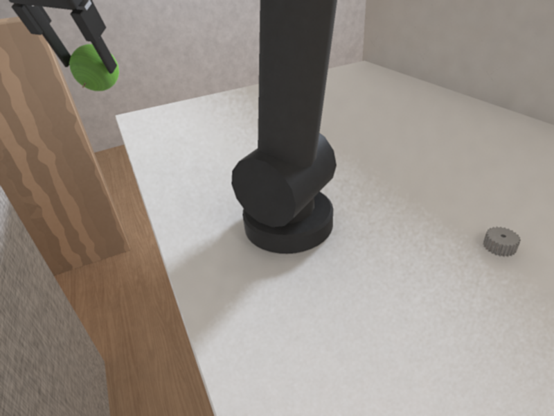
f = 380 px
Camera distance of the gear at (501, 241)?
19.4 inches
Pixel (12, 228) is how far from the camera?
39.1 inches
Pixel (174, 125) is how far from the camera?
37.2 inches
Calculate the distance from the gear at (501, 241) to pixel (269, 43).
15.2 inches
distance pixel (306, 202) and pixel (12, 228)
35.0 inches
